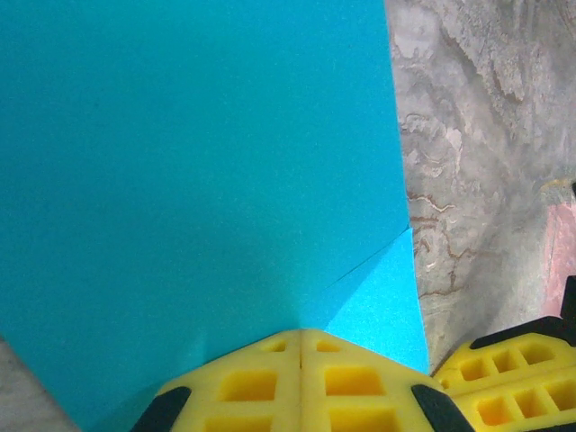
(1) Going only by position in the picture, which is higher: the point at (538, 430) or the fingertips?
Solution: The fingertips.
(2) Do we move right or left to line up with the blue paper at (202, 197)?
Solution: Left.
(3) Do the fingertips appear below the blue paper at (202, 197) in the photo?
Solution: Yes.
